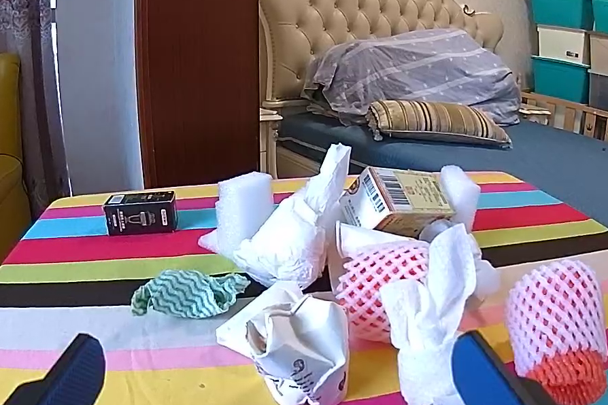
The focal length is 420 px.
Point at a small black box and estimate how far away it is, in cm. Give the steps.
Location: (140, 213)
Edge pixels: (137, 192), (141, 234)
Size in pixels = sqrt((141 - 137)**2 + (234 - 192)**2) = 42 px
Real size ~ 4.9 cm
Distance = focal length * real size / size in pixels = 420 * 4.9 / 42 = 49.0 cm
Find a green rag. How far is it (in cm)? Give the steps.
Location: (184, 293)
Edge pixels: (135, 291), (238, 297)
Size in pixels = sqrt((238 - 135)**2 + (297 - 291)**2) = 103 px
Real size ~ 8.0 cm
Distance = focal length * real size / size in pixels = 420 * 8.0 / 103 = 32.6 cm
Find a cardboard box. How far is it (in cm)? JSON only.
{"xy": [399, 197], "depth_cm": 35.1}
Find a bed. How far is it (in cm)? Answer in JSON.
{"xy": [552, 174], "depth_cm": 112.5}
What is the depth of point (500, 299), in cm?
33.8
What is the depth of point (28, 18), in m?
1.382
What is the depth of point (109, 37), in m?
1.444
